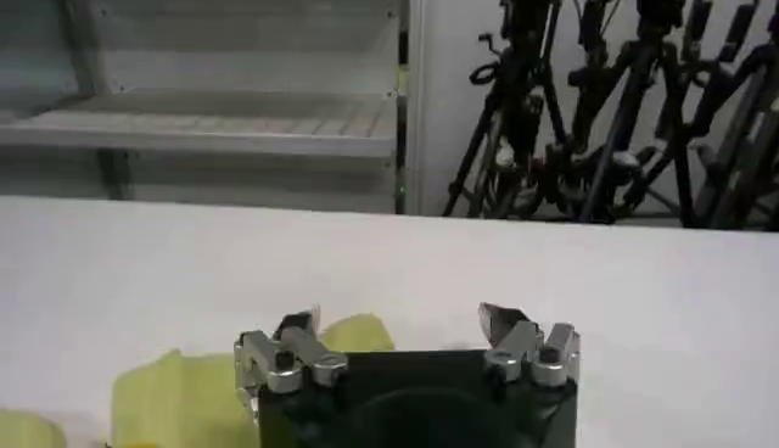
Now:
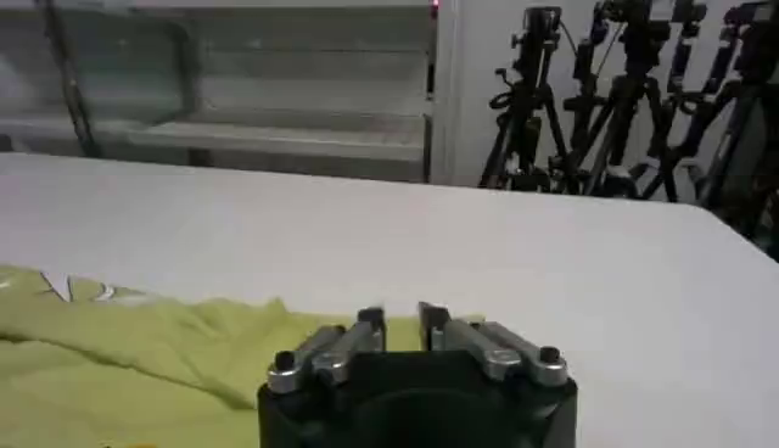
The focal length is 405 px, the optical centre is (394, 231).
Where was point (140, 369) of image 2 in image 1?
out of view
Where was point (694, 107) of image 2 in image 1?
[707, 79]
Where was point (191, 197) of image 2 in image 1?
out of view
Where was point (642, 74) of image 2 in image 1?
[658, 39]
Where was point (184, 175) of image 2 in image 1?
[12, 216]
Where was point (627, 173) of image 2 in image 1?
[634, 160]
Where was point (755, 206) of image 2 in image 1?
out of view
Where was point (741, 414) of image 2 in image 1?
out of view
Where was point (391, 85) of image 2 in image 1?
[347, 58]
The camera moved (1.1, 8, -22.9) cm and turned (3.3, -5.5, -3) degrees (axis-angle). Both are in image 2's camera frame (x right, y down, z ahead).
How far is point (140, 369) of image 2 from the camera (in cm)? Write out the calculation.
Match in image 1: out of view, so can't triangulate
Depth by eye ~ 27.3 cm
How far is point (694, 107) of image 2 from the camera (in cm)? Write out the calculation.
Match in image 1: (707, 79)
Lens distortion: small
Without the rotation = (707, 79) rotated by (-3.3, 5.5, 3) degrees = (775, 112)
Shift in x = 775 - 694 = 81 px
Pixels from centre = 775 - 394 = 381 px
Depth = (focal length * move right - pixels from centre * move ahead) / shift = (405 * 1.1 - 381 * (-22.9)) / 81 = (445.5 - (-8724.9)) / 81 = 9170.4 / 81 = 113.2 cm
